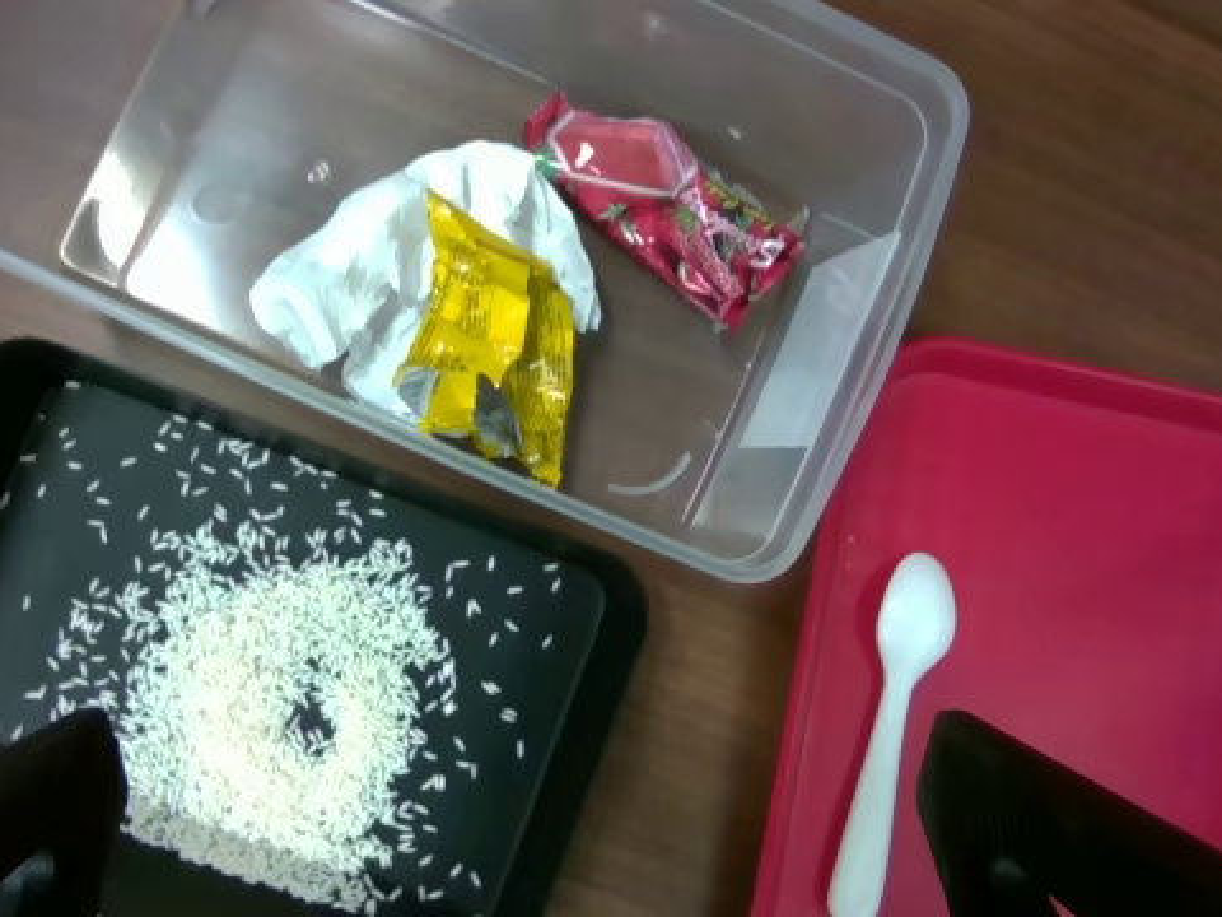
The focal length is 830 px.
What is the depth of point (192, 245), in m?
0.347
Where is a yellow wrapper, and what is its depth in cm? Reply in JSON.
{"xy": [484, 378], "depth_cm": 31.5}
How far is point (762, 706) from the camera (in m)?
0.353
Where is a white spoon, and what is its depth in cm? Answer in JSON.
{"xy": [920, 602], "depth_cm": 34.8}
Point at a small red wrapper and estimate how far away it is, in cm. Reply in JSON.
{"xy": [683, 220], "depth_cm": 33.4}
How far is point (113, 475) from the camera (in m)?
0.335
